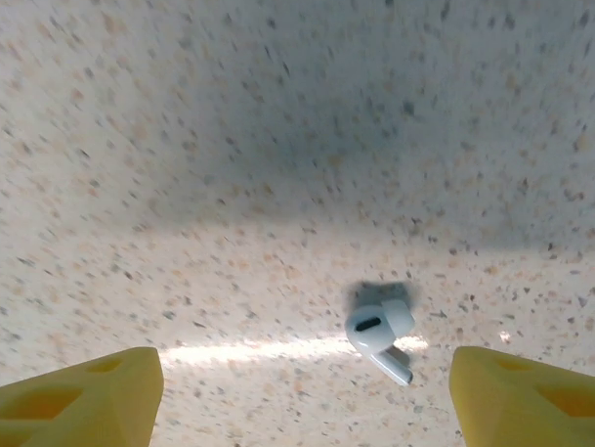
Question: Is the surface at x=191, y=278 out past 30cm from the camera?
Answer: No

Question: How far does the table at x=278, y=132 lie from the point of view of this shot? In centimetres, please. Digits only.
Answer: 12.2

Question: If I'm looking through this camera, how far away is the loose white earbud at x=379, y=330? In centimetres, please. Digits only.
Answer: 11.7

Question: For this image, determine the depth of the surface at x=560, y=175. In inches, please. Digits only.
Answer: 4.4

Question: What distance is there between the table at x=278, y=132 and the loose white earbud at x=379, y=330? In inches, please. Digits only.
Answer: 2.7

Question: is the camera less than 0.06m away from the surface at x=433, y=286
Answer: No

